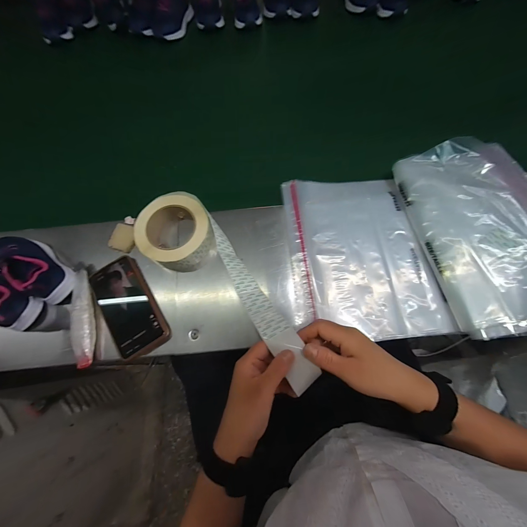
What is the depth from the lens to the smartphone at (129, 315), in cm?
38.9
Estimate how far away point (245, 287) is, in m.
0.337
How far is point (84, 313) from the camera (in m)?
0.374
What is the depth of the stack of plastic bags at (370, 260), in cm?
41.1
